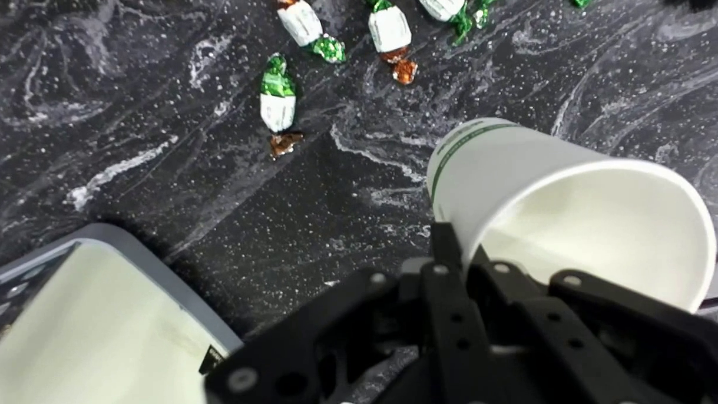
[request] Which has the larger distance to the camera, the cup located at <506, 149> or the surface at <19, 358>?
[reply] The surface at <19, 358>.
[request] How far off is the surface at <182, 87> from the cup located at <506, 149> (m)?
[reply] 0.199 m.
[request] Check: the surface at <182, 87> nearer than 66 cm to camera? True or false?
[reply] True.
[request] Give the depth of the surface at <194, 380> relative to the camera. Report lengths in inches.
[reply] 12.2 in.
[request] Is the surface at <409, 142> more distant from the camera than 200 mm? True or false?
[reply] True.
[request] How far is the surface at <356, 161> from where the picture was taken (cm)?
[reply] 29.3 cm.
